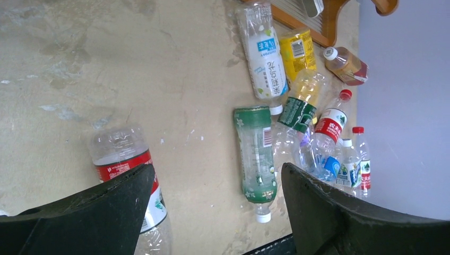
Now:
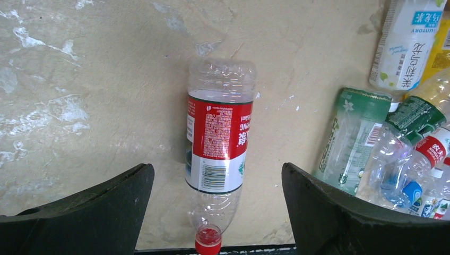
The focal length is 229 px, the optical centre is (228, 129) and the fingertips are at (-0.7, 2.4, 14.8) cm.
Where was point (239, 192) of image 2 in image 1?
[166, 224]
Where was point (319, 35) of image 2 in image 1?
[195, 80]
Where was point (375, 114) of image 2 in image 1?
[260, 121]
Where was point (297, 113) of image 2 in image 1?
[204, 142]
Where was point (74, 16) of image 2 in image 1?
out of view
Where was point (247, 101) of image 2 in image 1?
[141, 153]
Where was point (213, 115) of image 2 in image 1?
[115, 173]
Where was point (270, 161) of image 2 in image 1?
[197, 187]
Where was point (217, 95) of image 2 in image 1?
[115, 157]
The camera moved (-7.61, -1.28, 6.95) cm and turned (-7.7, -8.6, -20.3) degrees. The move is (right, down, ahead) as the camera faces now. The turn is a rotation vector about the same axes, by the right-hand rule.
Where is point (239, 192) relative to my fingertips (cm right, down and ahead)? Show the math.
Same point in image 1: (166, 224)
Lens distortion: small
Without the rotation = (166, 224) rotated by (7.7, 8.6, 20.3) degrees = (181, 168)
Disparity in x = 181 - 239 = -58 px
Pixels from centre = 181 - 228 = -47 px
Depth = (focal length * move right - pixels from centre * move ahead) / disparity = (229 * (-7.61) - (-47) * 6.95) / (-58) = (-1742.69 - (-326.65)) / (-58) = -1416.04 / (-58) = 24.4 cm
Right of the camera = (x - centre x) * depth / focal length = (239 - 228) * 24.4 / 229 = 1.2 cm
Down from the camera = (y - centre y) * depth / focal length = (192 - 129) * 24.4 / 229 = 6.7 cm
From the fingertips = (right, down, depth) - fingertips = (1.2, 6.7, 24.4) - (-0.7, 2.4, 14.8) = (1.9, 4.3, 9.6) cm
Is that point where the fingertips would close? no
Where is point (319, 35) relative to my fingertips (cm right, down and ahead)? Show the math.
Same point in image 1: (195, 80)
Lens distortion: small
Without the rotation = (195, 80) rotated by (7.7, 8.6, 20.3) degrees = (254, 45)
Disparity in x = 254 - 319 = -65 px
Pixels from centre = 254 - 228 = 26 px
Depth = (focal length * move right - pixels from centre * move ahead) / disparity = (229 * (-7.61) - 26 * 6.95) / (-65) = (-1742.69 - 180.7) / (-65) = -1923.39 / (-65) = 29.6 cm
Right of the camera = (x - centre x) * depth / focal length = (319 - 228) * 29.6 / 229 = 11.8 cm
Down from the camera = (y - centre y) * depth / focal length = (35 - 129) * 29.6 / 229 = -12.2 cm
From the fingertips = (right, down, depth) - fingertips = (11.8, -12.2, 29.6) - (-0.7, 2.4, 14.8) = (12.5, -14.6, 14.8) cm
Is that point where the fingertips would close? no
